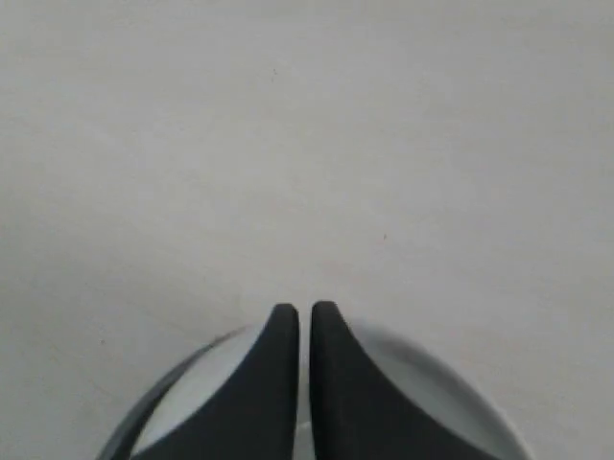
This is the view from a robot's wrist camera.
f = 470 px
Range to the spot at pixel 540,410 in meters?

Its depth is about 0.196 metres.

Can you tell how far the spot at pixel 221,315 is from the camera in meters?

The depth is 0.248 metres.

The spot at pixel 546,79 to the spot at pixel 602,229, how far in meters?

They're about 0.098 metres apart.

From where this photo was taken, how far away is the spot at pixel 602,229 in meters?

Somewhere near 0.227 metres.

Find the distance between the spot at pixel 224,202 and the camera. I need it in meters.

The spot at pixel 224,202 sits about 0.283 metres away.

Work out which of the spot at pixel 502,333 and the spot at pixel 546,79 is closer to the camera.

That's the spot at pixel 502,333.

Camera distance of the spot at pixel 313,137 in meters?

It's about 0.292 metres away.

